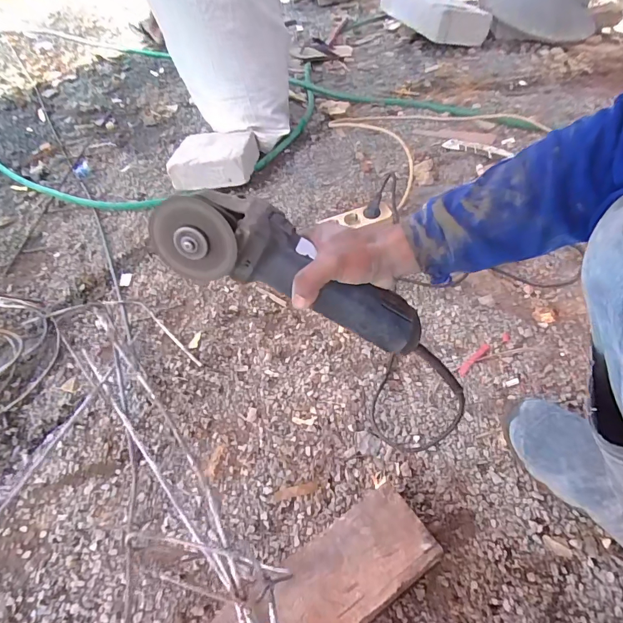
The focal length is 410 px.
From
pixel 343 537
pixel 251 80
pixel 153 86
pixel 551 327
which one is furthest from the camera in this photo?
pixel 153 86

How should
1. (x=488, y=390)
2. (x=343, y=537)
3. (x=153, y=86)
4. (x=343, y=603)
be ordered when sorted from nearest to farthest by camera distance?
(x=343, y=603) → (x=343, y=537) → (x=488, y=390) → (x=153, y=86)

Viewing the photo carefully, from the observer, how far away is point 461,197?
36.1 cm

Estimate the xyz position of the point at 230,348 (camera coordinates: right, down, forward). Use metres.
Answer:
(-0.145, 0.069, 0.753)

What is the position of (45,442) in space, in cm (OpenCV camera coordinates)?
(-42.0, 20.9, 66.7)

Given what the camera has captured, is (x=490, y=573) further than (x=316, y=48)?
No

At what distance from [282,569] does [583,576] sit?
1.127 ft

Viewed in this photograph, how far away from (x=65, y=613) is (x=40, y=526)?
127 mm

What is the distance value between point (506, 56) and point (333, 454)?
1.625 metres

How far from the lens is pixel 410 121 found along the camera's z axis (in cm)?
121.8

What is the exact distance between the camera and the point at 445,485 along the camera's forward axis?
543 millimetres

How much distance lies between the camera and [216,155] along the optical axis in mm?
1015

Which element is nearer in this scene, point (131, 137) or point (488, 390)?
point (488, 390)

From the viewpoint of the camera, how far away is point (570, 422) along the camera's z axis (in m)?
0.525

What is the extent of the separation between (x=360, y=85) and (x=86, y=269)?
1069 millimetres

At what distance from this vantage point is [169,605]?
0.493 meters

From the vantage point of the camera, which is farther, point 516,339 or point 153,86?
point 153,86

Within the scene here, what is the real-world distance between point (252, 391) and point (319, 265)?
14.57 inches

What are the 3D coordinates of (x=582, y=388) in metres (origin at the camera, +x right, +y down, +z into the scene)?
(0.409, 0.116, 0.603)

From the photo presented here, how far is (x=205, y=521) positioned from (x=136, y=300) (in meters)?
0.472

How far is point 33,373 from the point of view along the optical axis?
763mm

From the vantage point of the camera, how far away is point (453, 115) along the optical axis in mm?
1193

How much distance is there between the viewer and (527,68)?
1403mm
